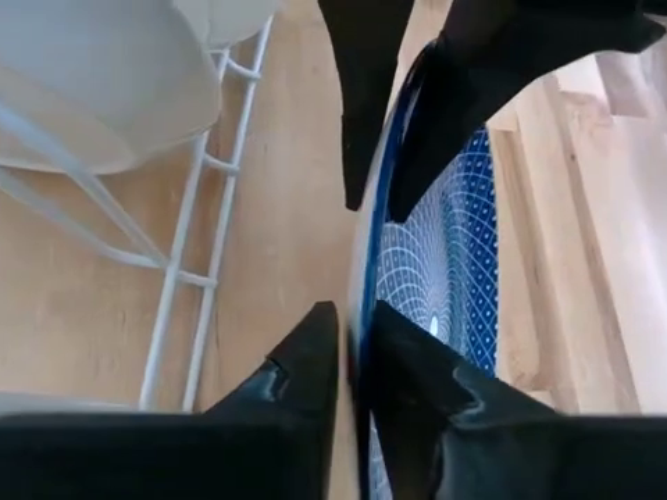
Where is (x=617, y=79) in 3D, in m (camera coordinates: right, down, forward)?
(0.227, -0.136, 0.371)

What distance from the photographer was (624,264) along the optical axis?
315mm

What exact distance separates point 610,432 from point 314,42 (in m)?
0.325

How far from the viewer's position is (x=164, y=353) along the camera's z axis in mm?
230

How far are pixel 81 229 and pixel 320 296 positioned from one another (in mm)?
137

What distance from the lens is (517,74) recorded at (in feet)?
0.346

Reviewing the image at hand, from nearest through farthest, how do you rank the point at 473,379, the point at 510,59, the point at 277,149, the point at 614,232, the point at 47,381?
1. the point at 473,379
2. the point at 510,59
3. the point at 47,381
4. the point at 277,149
5. the point at 614,232

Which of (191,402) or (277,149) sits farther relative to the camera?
(277,149)

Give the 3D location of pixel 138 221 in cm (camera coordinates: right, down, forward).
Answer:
(-11.0, -1.6, 24.8)

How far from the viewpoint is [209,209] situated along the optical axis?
0.852ft

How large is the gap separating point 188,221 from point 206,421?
9.22 inches

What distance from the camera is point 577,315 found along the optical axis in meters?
0.294

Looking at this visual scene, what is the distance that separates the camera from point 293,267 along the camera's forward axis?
26.1 cm

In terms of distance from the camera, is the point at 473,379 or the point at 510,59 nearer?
the point at 473,379

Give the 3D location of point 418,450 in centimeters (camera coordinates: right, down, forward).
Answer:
(1.3, 3.2, 7.2)

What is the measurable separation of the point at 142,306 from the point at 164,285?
0.62 inches

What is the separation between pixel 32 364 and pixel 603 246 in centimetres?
35.4

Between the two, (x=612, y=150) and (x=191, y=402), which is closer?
(x=191, y=402)

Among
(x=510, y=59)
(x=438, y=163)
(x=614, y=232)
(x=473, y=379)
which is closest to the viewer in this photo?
(x=473, y=379)

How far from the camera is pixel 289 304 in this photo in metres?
0.254

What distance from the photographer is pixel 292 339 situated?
0.266ft

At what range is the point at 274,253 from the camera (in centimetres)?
26.1

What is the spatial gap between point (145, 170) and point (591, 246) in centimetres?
29.3
